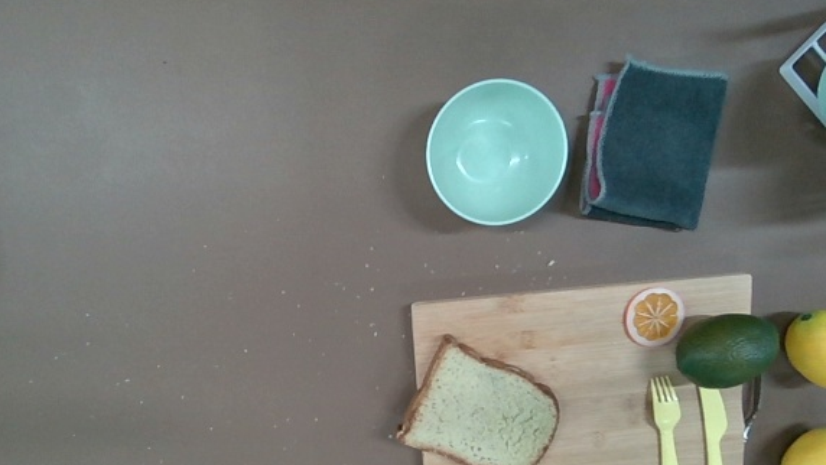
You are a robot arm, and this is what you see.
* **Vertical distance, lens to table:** 0.55 metres
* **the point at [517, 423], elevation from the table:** 0.03 metres
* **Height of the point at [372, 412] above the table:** 0.00 metres
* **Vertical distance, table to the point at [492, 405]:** 0.03 metres
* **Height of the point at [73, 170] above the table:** 0.00 metres
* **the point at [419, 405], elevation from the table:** 0.03 metres
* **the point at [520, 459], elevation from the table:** 0.03 metres
